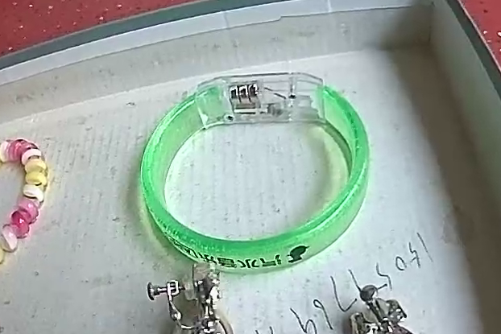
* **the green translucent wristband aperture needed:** 2.9 in
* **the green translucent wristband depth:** 6.7 in
